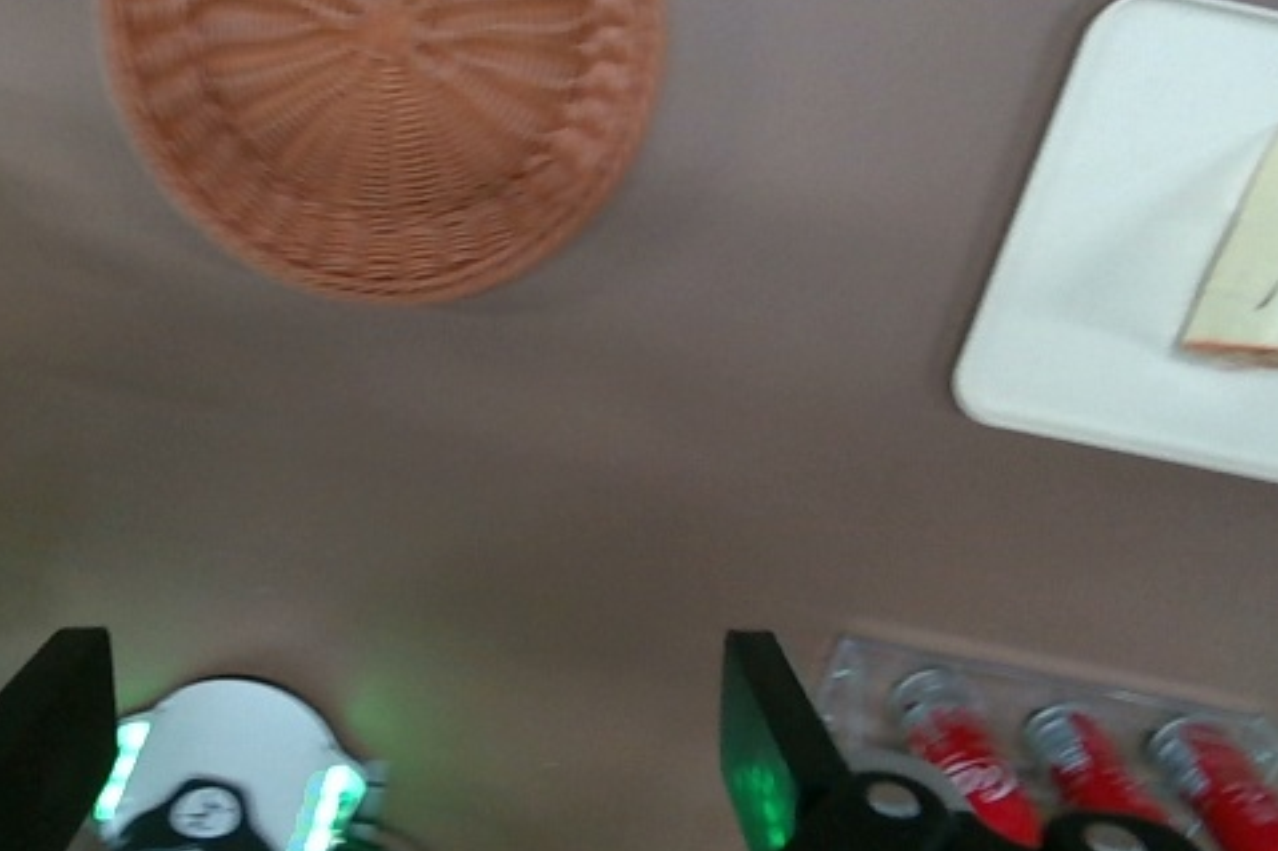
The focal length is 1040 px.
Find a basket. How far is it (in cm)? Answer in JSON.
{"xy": [385, 12], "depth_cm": 57.1}
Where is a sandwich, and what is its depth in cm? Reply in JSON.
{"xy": [1276, 252], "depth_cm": 60.1}
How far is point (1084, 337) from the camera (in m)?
0.63
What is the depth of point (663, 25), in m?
0.52
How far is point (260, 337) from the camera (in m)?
0.66
